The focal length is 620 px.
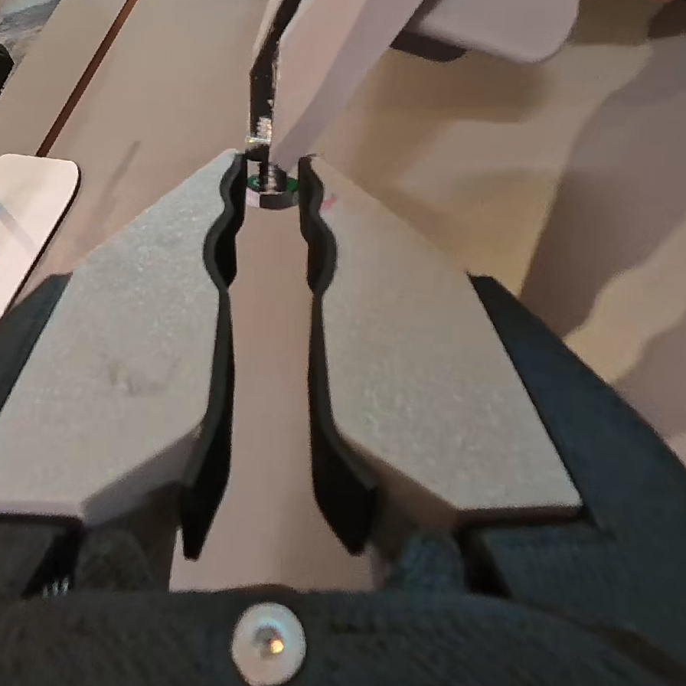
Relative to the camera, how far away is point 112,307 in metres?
0.086

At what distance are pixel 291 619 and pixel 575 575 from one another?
28 millimetres

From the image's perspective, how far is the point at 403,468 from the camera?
0.073 m

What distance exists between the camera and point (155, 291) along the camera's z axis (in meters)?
0.089

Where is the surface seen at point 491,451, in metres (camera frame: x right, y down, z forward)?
(0.016, 0.011, 0.076)

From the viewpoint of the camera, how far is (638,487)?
0.074m

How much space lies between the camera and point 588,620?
0.064m

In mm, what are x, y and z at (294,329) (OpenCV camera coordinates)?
(-21, -8, 253)

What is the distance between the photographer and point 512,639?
0.058 meters

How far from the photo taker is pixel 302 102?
12.2 centimetres

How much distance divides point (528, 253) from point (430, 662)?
175mm

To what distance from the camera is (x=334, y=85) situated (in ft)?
0.393

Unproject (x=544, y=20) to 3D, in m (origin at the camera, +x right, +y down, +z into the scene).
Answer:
(0.045, -0.073, 0.132)

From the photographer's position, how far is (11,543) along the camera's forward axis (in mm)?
63
